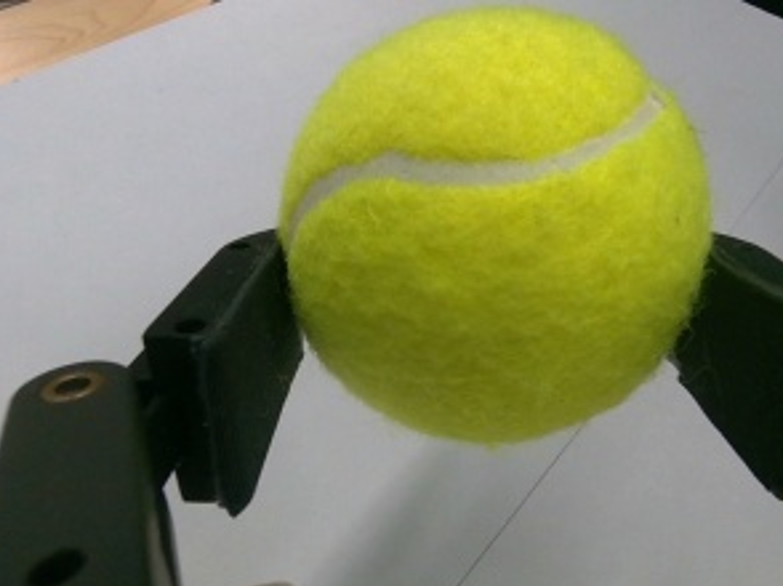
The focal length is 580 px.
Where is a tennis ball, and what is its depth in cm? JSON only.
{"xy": [496, 219], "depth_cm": 5.9}
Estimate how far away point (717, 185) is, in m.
0.288
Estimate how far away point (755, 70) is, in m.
0.360
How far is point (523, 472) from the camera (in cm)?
18.9
